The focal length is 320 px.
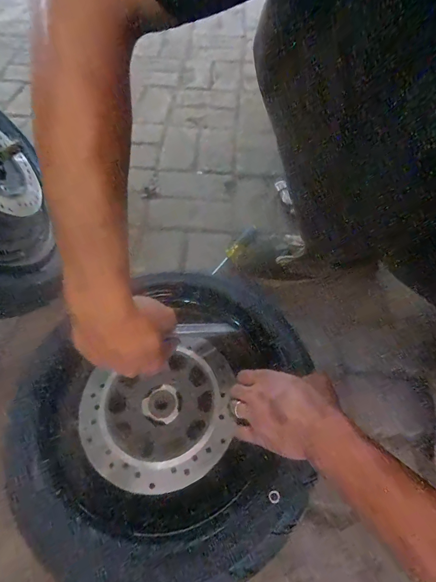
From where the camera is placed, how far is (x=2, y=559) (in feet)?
1.426

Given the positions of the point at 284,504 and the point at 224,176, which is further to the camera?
the point at 224,176

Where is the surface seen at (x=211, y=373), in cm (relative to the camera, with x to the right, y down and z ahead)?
(-1.0, 12.3, 47.5)

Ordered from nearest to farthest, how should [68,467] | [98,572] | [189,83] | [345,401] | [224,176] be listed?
1. [98,572]
2. [68,467]
3. [345,401]
4. [224,176]
5. [189,83]

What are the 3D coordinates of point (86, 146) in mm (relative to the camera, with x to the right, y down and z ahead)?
(-104, -115, 252)

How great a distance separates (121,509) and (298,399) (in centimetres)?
24.8

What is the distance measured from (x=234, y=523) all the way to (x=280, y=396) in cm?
15.9

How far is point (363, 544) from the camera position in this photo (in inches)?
17.57

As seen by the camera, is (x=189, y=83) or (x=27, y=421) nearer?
(x=27, y=421)

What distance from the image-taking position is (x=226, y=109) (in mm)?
1003

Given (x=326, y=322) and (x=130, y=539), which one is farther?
(x=326, y=322)

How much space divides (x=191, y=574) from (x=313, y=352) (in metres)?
0.395

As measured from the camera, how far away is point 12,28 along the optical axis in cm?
123.5

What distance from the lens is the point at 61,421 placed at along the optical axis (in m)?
0.433

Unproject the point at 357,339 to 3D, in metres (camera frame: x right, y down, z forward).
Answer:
(0.261, 0.090, 0.596)

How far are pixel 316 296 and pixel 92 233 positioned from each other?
0.463 meters

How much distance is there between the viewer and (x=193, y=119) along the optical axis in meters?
0.971

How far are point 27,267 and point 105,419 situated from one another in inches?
10.98

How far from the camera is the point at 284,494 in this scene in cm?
37.1

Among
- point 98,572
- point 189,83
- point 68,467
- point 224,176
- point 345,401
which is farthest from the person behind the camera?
point 189,83

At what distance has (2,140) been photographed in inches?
20.88

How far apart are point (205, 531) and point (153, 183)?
2.450 ft

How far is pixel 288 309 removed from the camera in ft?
2.096
